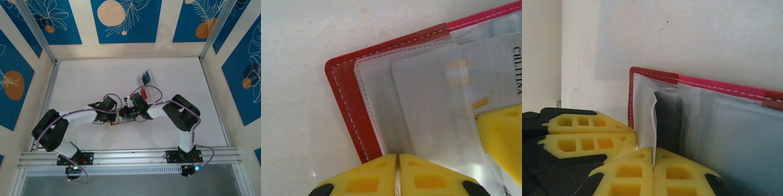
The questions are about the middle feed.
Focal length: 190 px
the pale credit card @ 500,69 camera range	0.077 m.
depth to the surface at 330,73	0.086 m.
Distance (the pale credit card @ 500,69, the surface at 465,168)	0.049 m.
